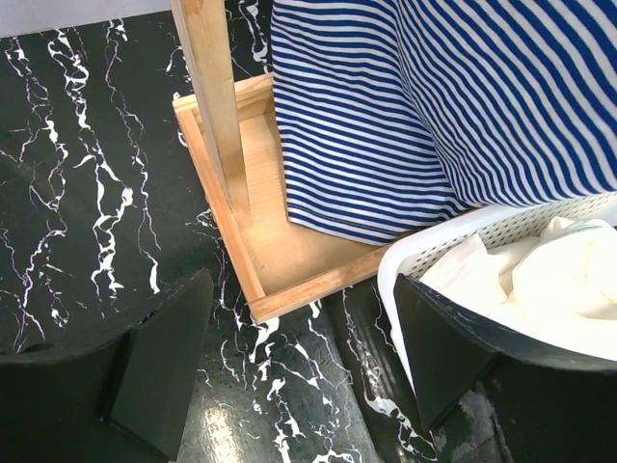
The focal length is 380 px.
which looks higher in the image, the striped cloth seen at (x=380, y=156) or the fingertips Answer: In the image, the striped cloth seen at (x=380, y=156) appears higher than the fingertips.
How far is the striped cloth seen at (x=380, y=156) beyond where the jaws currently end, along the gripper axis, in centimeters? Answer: Roughly 22.3 cm.
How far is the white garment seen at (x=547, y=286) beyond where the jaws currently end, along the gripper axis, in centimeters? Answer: Roughly 8.2 cm.
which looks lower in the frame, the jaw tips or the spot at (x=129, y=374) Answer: The spot at (x=129, y=374) is lower in the frame.
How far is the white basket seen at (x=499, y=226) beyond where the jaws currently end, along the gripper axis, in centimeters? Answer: Roughly 13.8 cm.
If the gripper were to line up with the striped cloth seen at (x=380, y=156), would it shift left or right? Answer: Right, judging by the image.
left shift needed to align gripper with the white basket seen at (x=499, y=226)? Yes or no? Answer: No.
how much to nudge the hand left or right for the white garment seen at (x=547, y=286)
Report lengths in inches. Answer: Close to 7.6 in to the right.
